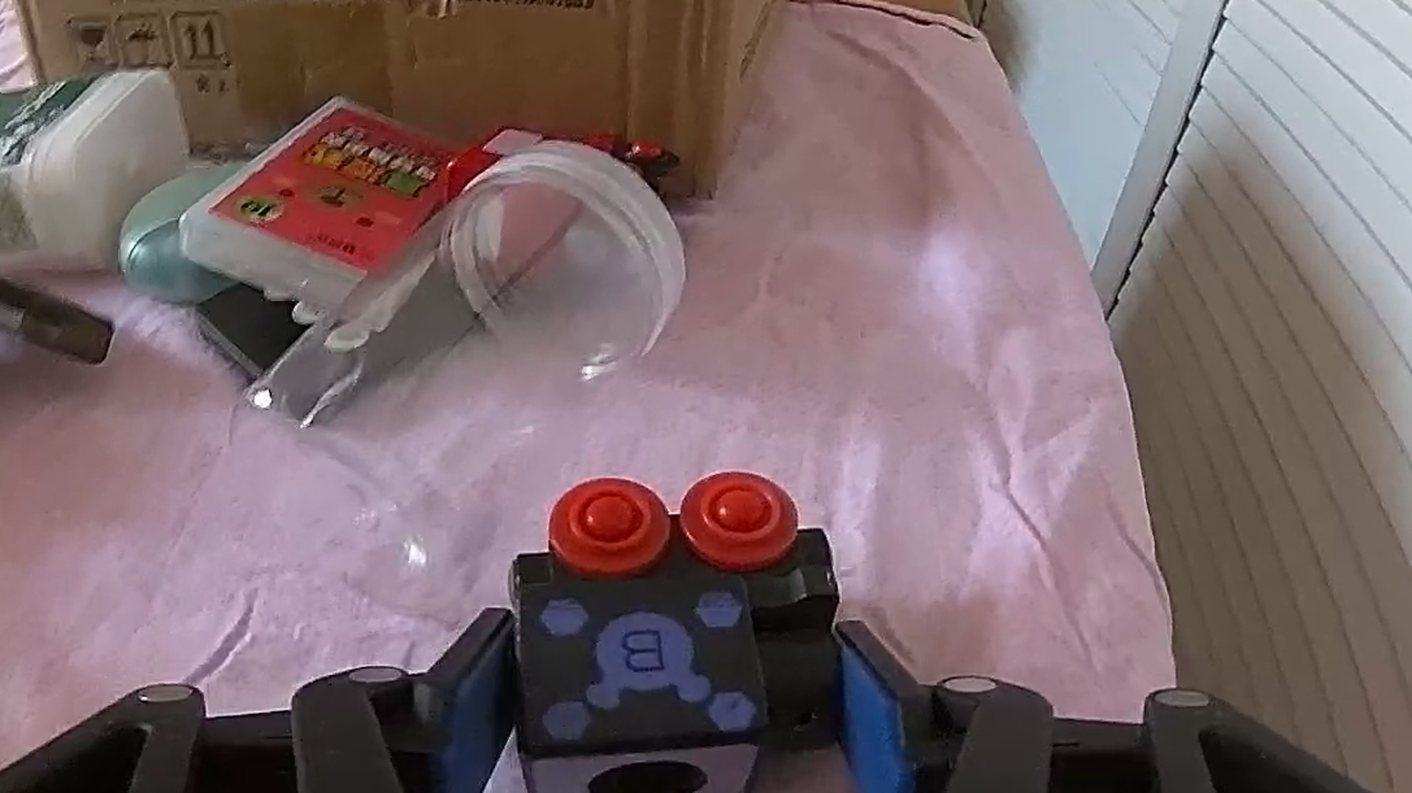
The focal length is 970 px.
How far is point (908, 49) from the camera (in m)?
0.38
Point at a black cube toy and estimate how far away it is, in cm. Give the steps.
Pixel: (676, 644)
Edges: (516, 653), (833, 637)
Span in pixels = sqrt((833 - 516)^2 + (653 - 637)^2) = 317 px
Real span: about 4.4 cm
Distance from the camera = focal length * real span / span in pixels = 970 * 4.4 / 317 = 13.5 cm
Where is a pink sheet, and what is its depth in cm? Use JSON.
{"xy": [885, 334], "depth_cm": 23.8}
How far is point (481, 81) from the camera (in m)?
0.25
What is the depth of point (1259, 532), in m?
0.43
